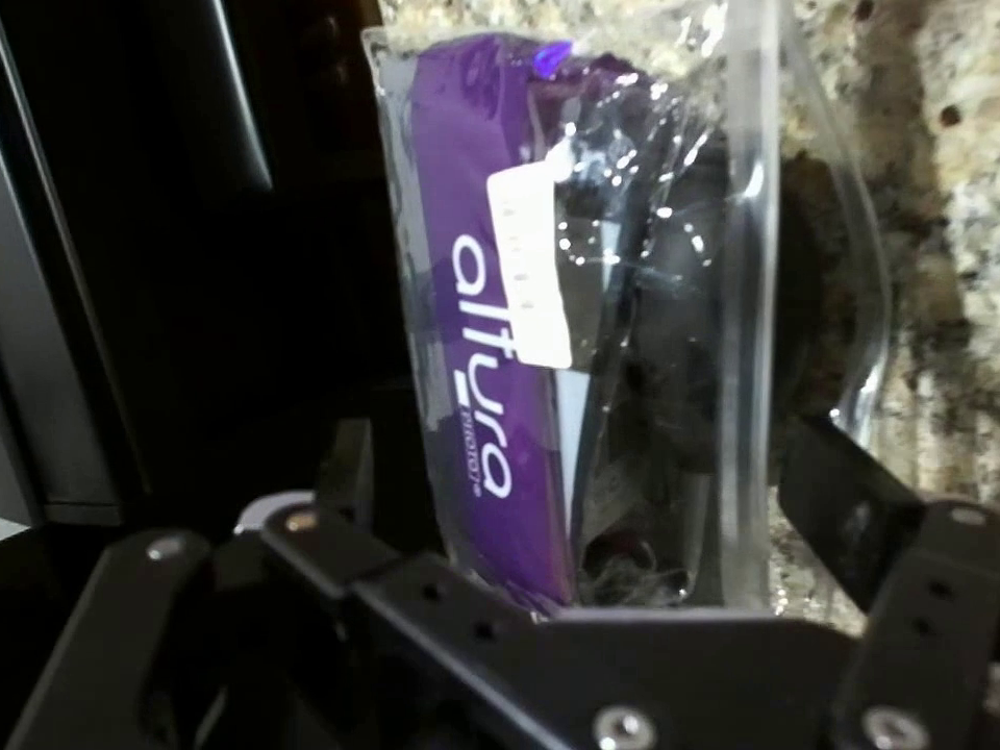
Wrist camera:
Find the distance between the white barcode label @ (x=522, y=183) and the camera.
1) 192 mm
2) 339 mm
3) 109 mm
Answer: 1)
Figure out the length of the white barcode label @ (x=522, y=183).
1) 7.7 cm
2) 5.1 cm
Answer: 2)
